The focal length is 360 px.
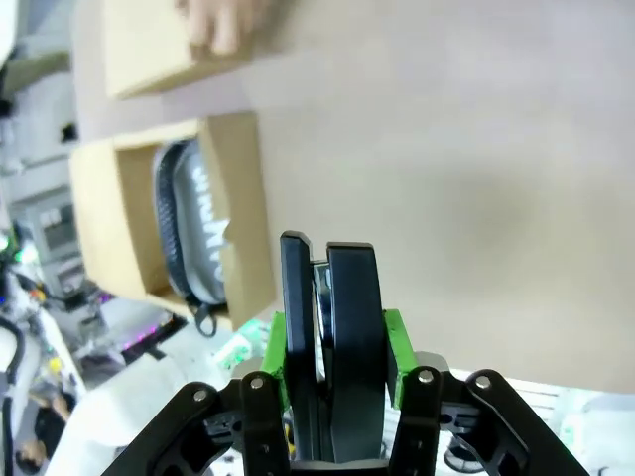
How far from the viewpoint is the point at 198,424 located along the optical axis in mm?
90

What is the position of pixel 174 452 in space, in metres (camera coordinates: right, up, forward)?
(-0.040, -0.056, 0.080)

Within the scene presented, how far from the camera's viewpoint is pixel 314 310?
0.123m

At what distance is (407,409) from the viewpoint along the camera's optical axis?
8.5cm

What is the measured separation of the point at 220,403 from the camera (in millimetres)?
98

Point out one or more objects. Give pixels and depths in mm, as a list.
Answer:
- black stapler [333, 336]: 118 mm

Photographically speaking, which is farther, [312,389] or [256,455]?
[312,389]

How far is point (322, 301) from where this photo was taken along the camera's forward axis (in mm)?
124

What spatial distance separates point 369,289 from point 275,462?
6.7cm

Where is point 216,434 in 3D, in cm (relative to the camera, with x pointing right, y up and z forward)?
(-3.2, -5.7, 9.5)

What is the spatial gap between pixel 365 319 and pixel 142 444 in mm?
80

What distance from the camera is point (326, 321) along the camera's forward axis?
0.121m

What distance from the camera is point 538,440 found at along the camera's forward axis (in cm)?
7.0

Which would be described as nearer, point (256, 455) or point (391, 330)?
point (256, 455)

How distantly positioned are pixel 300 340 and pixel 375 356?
0.026 meters

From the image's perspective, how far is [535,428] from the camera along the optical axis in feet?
0.244

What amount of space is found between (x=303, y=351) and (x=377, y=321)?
27mm
